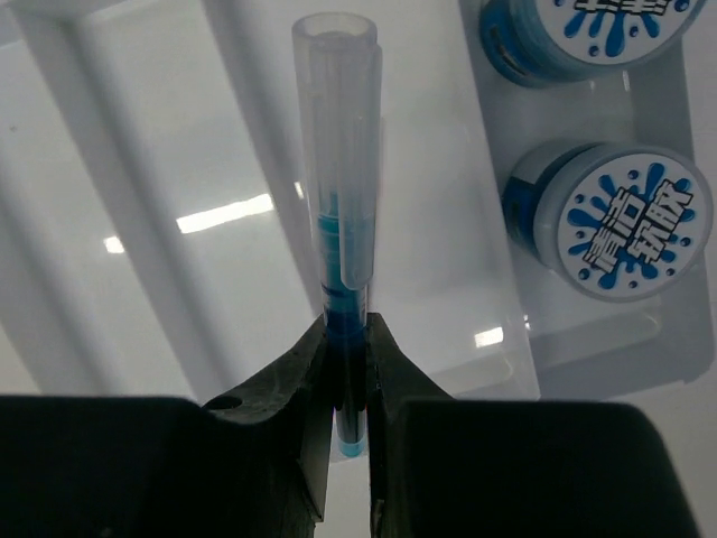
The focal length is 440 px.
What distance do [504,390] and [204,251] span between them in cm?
19.4

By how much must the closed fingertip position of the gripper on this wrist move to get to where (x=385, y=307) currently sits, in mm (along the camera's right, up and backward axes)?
(16, -5, -105)

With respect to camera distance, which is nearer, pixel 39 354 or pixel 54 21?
pixel 54 21

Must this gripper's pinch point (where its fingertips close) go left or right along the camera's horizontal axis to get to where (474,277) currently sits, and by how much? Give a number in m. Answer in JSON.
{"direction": "right", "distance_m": 0.065}

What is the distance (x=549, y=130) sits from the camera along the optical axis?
0.737ft

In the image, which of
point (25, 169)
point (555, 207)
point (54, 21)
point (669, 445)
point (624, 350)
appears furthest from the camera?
point (669, 445)

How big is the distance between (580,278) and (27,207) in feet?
0.926

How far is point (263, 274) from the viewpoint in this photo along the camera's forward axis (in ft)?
0.816

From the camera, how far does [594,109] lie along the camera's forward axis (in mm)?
222

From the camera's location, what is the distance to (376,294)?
25.2 cm

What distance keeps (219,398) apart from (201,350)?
201 millimetres

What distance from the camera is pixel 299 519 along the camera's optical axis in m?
0.079

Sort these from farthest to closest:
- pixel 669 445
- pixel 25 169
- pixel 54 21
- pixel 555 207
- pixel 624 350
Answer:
pixel 669 445
pixel 624 350
pixel 25 169
pixel 54 21
pixel 555 207

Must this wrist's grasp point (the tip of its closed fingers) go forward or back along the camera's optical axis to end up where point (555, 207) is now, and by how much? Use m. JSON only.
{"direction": "forward", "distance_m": 0.027}

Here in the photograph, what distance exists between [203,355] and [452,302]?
0.497ft

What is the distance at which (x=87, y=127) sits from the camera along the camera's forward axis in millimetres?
225

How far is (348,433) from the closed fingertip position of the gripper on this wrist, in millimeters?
35

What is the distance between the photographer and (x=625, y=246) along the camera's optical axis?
0.174 meters

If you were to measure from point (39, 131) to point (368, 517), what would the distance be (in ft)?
1.019

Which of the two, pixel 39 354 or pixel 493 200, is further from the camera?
pixel 39 354

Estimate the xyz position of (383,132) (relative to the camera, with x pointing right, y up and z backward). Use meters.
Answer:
(0.008, 0.068, -0.224)

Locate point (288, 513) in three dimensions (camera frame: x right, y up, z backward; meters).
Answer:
(-0.013, -0.041, -0.073)

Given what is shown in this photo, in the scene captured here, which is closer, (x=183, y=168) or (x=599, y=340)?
(x=183, y=168)

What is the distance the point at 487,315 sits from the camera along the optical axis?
9.98 inches

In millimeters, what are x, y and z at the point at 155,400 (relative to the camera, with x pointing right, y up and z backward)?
(-17, -11, -35)

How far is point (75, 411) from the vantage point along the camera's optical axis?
0.034 meters

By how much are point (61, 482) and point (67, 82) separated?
9.92 inches
